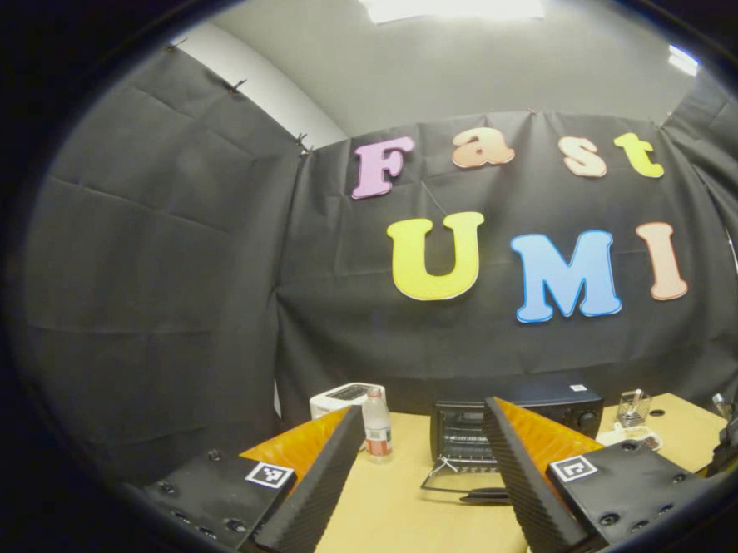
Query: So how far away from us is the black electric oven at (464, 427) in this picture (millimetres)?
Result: 523
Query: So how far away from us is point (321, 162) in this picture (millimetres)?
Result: 1324
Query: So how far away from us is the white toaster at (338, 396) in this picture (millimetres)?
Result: 626
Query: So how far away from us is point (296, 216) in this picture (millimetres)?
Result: 1214
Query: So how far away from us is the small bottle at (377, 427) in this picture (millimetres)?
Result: 504
